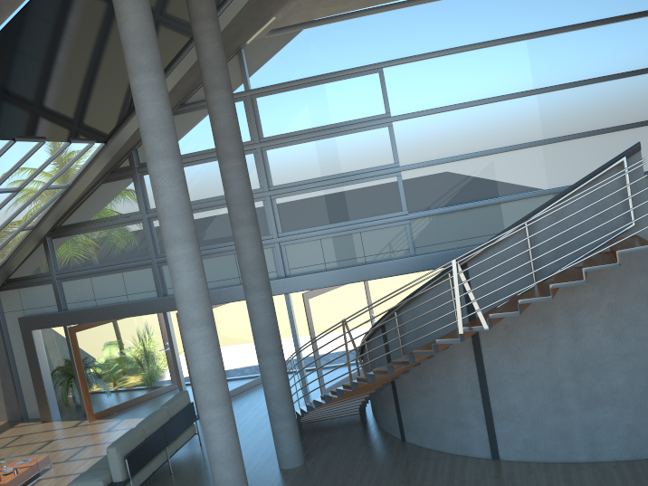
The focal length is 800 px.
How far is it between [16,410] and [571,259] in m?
13.2

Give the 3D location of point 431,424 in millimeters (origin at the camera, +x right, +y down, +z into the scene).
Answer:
(1455, 2468, 10774)

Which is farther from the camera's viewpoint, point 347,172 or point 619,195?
point 347,172

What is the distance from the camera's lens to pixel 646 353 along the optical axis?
9080 millimetres

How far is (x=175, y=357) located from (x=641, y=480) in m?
9.59

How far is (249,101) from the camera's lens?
48.6ft

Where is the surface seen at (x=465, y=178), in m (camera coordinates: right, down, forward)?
(2.55, -1.15, 14.44)

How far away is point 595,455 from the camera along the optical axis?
939 cm

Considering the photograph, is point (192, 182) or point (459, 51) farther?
point (192, 182)

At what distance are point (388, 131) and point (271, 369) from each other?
5411mm

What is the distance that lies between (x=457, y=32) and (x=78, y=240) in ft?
27.6

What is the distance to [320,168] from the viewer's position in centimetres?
1475

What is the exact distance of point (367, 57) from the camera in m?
14.5

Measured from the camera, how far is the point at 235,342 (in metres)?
16.3

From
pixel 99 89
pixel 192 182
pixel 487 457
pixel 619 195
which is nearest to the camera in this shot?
pixel 619 195

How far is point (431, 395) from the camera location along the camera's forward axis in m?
10.7

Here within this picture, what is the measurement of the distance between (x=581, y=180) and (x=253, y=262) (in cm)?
444

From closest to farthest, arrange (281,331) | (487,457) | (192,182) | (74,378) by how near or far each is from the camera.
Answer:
1. (487,457)
2. (192,182)
3. (74,378)
4. (281,331)

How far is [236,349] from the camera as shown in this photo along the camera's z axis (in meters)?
16.3

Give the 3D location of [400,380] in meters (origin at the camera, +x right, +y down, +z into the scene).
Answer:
(1.07, 1.93, 11.19)

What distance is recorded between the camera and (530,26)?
1420cm

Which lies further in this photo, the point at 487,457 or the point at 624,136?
the point at 624,136

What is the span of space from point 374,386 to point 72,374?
31.1 ft
